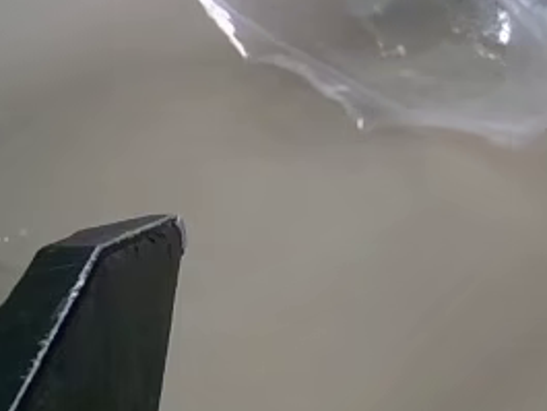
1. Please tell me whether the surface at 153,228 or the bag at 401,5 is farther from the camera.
The bag at 401,5.
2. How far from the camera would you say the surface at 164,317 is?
Roughly 9.7 centimetres.
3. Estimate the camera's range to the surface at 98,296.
Roughly 7.4 centimetres.
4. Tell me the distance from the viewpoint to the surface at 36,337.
Roughly 6.7 centimetres.
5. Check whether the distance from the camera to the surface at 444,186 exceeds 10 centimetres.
Yep.
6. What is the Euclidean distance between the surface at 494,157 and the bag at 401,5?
Roughly 8.1 centimetres.
